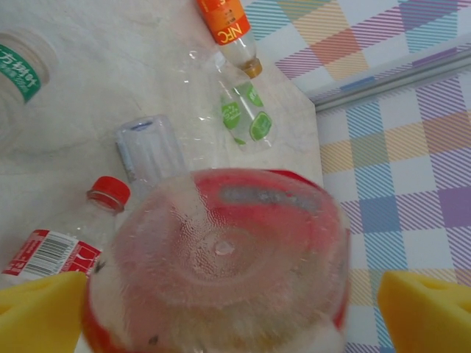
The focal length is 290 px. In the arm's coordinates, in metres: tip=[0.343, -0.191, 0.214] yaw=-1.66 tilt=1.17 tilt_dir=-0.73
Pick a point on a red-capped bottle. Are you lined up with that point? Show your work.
Red-capped bottle: at (108, 193)
Where the gripper would land if it went straight down: (2, 288)
Offset right in the image: about 0.040 m
Offset up in the image: about 0.072 m
Image right, in the arm's axes = (cos(yaw), sin(yaw)) = (cos(-1.66), sin(-1.66)) = (-0.089, -0.996)
Image up, in the arm's axes = (-sin(yaw), cos(yaw)) = (0.996, -0.089)
Move = offset right * image right + offset up * image up = 0.040 * (-0.089, -0.996) + 0.072 * (0.996, -0.089) = (0.068, -0.046) m
New position = tip + move = (0.343, -0.191) + (0.068, -0.046) = (0.411, -0.237) m
Length of the move = sqrt(0.068^2 + (-0.046)^2) = 0.082 m
Lined up (within 0.02 m)? 0.082 >= 0.02, so no
